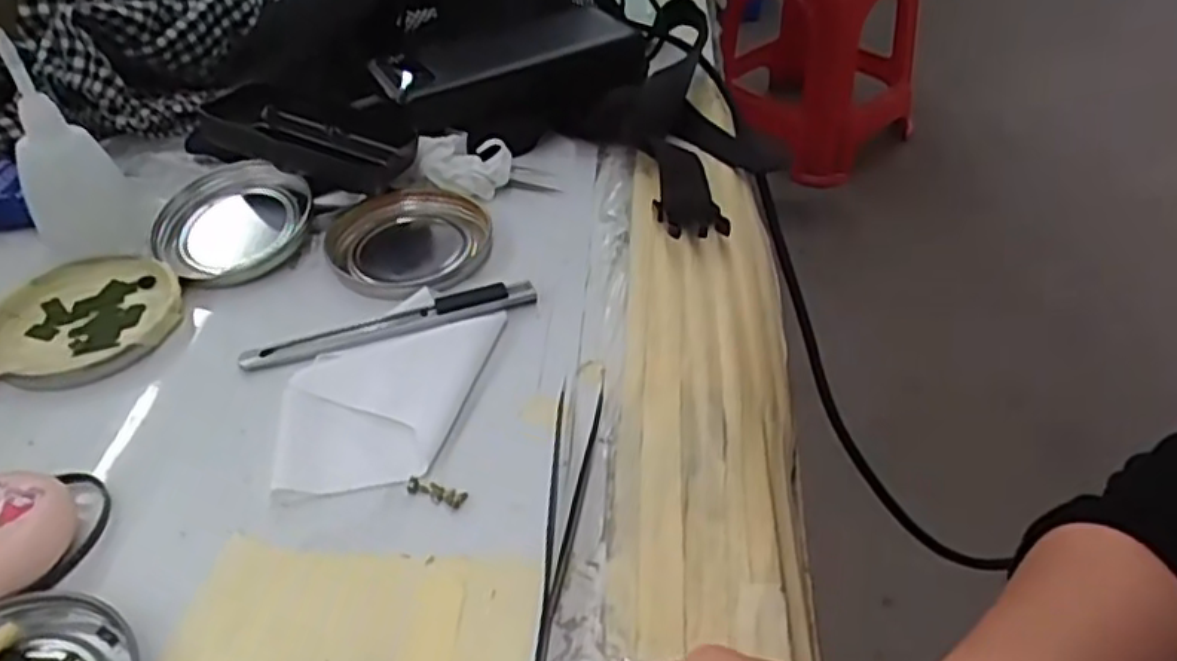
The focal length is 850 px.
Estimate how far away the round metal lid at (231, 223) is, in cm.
42.0
